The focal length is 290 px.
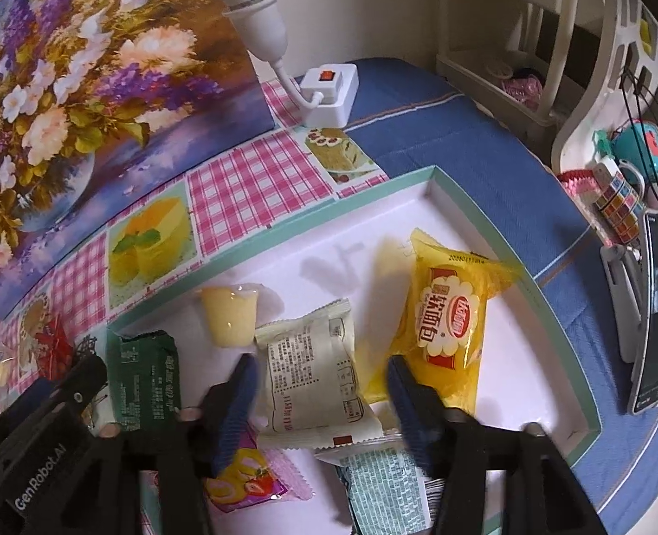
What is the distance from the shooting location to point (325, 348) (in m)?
0.156

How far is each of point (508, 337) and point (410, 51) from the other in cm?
46.5

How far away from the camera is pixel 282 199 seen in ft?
0.790

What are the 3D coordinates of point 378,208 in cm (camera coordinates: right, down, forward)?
(3.8, -4.5, 21.4)

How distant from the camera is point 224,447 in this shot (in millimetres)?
62

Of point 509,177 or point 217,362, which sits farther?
point 509,177

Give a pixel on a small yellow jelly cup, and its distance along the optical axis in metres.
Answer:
(229, 319), 0.164 metres

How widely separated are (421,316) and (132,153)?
32.0 cm

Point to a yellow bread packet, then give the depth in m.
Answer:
(451, 317), 0.128 m

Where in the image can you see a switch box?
(331, 94)

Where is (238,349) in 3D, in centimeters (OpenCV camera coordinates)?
(-6.2, 5.6, 18.2)

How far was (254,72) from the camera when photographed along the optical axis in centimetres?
24.2

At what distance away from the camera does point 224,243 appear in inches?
8.96

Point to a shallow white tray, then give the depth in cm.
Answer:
(507, 254), 16.5 cm

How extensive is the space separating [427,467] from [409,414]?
19 millimetres

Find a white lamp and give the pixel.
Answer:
(263, 22)

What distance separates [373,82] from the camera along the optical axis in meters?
0.327

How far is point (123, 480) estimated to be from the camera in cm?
4.0

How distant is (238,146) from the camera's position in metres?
0.291

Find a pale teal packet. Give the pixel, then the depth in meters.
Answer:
[384,491], 0.106 meters

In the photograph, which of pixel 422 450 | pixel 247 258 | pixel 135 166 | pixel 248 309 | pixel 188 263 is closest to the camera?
pixel 422 450

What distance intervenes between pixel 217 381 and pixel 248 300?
6.4cm

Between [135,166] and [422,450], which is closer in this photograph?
[422,450]
